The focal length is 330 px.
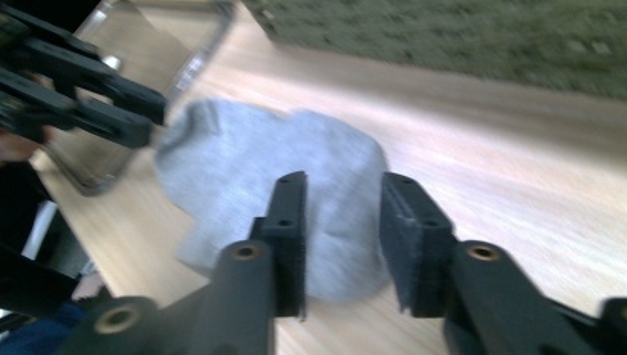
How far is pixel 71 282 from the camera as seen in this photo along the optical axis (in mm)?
494

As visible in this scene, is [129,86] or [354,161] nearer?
[354,161]

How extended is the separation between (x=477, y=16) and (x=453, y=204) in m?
0.073

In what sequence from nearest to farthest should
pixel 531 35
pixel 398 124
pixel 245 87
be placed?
1. pixel 531 35
2. pixel 398 124
3. pixel 245 87

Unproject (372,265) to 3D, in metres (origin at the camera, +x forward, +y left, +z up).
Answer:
(0.119, -0.021, -0.032)

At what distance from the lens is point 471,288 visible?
0.060 m

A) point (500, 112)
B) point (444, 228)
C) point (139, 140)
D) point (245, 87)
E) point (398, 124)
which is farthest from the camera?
point (245, 87)

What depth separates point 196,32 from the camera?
30.1 centimetres

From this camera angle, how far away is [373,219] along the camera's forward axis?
129 mm

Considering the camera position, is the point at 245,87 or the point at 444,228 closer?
the point at 444,228

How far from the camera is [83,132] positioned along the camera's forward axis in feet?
1.053

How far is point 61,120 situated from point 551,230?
0.245 m

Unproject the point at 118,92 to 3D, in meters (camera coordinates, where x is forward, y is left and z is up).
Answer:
(0.216, 0.127, 0.055)

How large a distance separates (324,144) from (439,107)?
0.057m

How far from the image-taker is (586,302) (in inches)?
4.04

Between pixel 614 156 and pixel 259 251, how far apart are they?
5.03 inches

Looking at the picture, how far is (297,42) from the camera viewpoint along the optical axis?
0.725 feet

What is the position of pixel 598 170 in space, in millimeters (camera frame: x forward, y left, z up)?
(116, -100, 2)

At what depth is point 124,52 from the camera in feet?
1.189

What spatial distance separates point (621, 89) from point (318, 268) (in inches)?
4.91

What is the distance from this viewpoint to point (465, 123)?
146 millimetres

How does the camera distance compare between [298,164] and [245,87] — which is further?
[245,87]

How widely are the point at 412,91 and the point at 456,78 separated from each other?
0.021 m
